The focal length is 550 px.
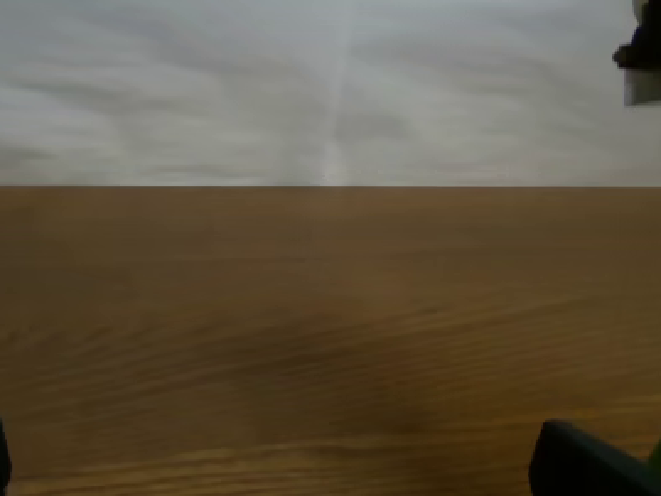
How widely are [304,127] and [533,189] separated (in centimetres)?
34.6

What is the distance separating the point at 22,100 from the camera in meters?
0.521

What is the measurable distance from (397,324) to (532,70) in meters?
0.421

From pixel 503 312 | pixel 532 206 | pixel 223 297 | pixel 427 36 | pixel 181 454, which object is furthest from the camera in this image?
pixel 532 206

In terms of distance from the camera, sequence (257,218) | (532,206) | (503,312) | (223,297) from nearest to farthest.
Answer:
(223,297)
(503,312)
(257,218)
(532,206)

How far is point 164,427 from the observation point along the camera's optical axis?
31.6cm

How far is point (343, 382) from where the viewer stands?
380mm

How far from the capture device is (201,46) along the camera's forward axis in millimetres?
557

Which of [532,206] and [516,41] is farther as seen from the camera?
[532,206]

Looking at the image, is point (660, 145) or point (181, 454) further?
point (660, 145)

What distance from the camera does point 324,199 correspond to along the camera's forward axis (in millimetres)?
650

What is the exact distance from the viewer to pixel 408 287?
0.506 m

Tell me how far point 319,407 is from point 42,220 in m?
0.336

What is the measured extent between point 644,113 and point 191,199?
2.047 feet

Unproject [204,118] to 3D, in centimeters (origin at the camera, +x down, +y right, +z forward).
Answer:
(-14.3, -14.0, 59.6)

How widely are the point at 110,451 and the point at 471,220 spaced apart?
49.0 cm

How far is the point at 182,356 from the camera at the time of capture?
14.69 inches

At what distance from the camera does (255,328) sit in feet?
1.368

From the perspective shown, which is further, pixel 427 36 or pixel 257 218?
pixel 427 36

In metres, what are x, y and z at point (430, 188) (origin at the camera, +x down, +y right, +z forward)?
(-0.078, 0.128, 0.736)

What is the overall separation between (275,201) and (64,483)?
0.401 meters

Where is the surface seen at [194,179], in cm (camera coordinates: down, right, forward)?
(-8.0, -16.0, 62.8)

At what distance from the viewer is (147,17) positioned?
0.526 meters
